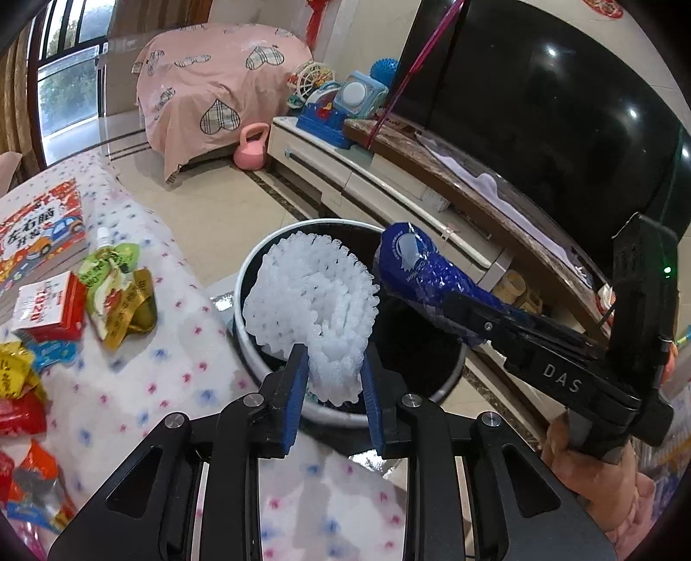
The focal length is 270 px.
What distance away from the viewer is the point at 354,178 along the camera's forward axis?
92.7 cm

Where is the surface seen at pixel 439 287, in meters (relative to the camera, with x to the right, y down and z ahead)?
(0.068, 0.003, 0.159)

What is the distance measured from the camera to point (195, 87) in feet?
2.951

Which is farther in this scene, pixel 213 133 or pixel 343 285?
pixel 213 133

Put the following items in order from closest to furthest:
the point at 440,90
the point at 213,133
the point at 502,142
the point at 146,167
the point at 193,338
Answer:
the point at 193,338 → the point at 502,142 → the point at 440,90 → the point at 213,133 → the point at 146,167

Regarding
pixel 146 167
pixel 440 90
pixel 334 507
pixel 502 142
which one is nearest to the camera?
pixel 334 507

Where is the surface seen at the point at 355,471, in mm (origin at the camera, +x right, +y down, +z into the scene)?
(16, 130, 150)

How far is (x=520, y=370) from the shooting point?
0.307ft

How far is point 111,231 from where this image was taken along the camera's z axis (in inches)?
8.64

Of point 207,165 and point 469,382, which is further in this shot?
point 207,165

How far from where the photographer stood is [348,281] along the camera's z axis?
0.473 ft

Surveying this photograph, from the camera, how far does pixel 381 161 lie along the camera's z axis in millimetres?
862

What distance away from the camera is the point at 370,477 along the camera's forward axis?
0.491ft

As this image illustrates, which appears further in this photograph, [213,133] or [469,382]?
[213,133]

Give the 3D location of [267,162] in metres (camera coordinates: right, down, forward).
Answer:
(-0.350, -0.662, 1.323)

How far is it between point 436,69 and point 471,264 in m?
0.740

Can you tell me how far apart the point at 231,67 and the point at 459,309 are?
58.61 inches

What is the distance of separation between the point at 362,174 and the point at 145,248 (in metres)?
0.823

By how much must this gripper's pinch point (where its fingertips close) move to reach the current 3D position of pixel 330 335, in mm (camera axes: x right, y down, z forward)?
(-1, -10, -6)

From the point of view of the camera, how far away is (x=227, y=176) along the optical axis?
4.049ft

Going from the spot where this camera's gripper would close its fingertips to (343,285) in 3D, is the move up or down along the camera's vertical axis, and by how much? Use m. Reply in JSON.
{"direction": "up", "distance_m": 0.033}

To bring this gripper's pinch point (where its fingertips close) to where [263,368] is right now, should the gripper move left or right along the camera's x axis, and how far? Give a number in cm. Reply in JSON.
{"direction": "left", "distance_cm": 4.2}

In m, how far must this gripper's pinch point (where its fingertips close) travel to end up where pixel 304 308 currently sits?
0.026

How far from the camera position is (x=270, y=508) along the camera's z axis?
0.120 m

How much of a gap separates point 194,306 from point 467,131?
38.73 inches

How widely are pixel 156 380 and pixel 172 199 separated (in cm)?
116.5

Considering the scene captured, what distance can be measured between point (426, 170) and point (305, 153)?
565 mm
